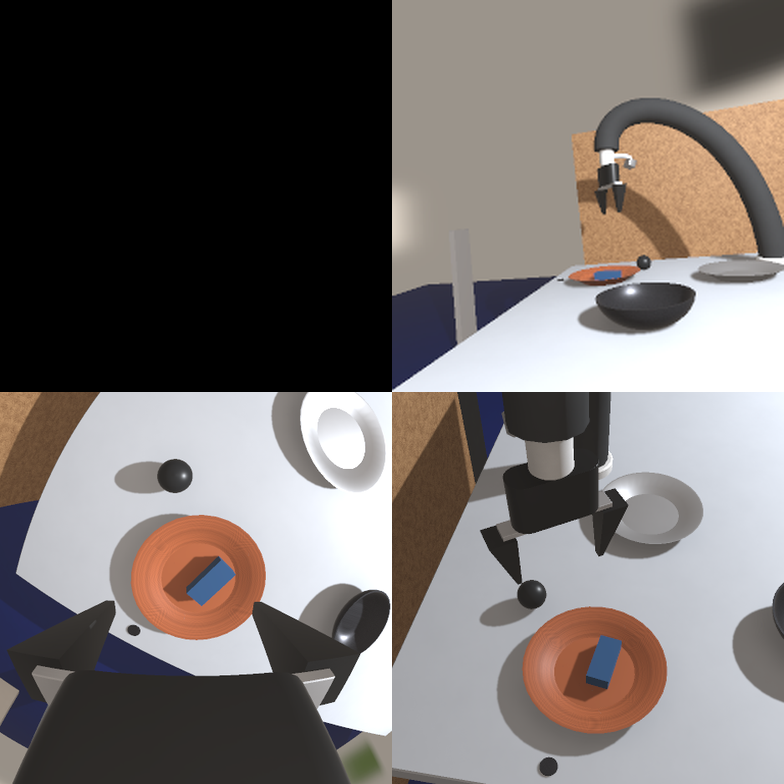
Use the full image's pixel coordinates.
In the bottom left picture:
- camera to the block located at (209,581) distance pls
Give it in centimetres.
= 30.3
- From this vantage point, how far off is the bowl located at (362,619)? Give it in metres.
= 0.383
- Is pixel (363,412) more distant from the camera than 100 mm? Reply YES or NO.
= YES
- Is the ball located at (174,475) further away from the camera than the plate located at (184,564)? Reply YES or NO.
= NO
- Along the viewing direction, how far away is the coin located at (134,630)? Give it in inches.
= 14.0
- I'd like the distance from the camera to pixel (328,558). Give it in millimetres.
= 325
